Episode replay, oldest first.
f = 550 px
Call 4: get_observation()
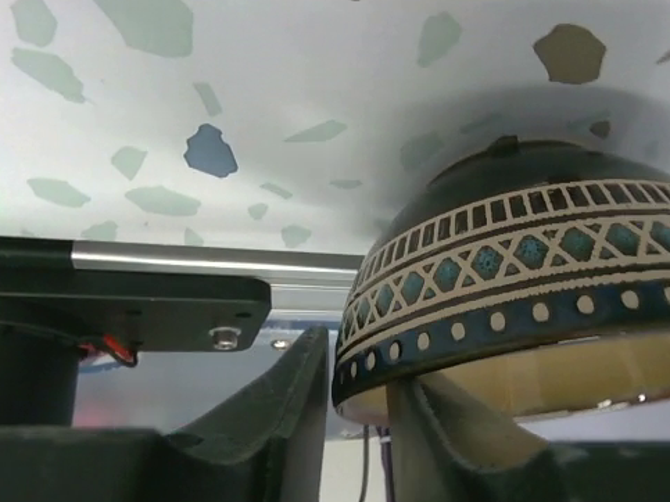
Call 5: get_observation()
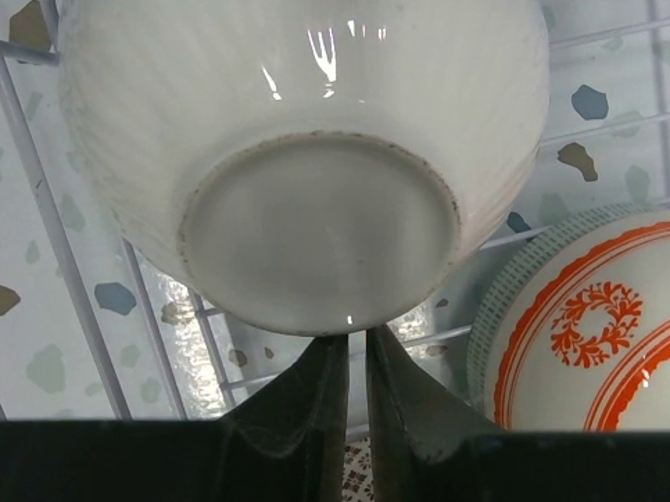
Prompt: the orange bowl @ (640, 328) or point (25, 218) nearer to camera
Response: The orange bowl @ (640, 328).

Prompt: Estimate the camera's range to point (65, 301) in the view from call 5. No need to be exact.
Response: 8 in.

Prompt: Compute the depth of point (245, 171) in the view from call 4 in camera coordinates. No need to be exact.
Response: 6 in.

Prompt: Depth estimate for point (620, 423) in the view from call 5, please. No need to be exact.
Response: 6 in.

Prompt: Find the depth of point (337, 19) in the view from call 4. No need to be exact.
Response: 4 in.

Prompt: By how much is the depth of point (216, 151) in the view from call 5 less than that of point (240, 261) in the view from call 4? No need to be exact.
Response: 4 in.

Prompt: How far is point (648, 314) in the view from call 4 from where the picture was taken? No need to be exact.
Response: 4 in.

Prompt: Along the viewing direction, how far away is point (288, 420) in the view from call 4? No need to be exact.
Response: 3 in.

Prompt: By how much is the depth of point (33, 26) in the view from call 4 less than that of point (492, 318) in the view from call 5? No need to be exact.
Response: 4 in.

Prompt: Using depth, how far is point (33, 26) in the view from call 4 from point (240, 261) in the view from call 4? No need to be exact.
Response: 4 in.

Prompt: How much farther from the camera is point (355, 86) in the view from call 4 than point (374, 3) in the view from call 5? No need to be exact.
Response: 1 in.

